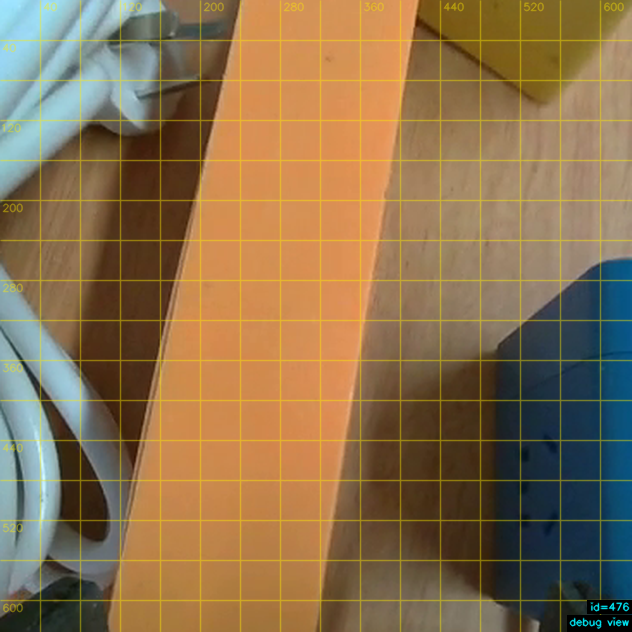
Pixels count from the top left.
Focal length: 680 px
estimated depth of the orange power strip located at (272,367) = 10 centimetres
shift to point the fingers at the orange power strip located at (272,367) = left: 1 centimetre, up: 3 centimetres
